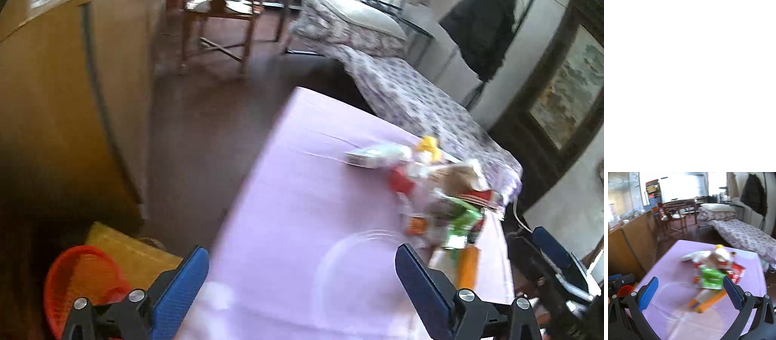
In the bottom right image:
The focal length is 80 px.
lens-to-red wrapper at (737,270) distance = 8 inches
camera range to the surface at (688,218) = 106 inches
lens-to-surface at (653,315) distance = 7 inches
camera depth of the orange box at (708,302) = 7 inches
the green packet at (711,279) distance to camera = 8 inches
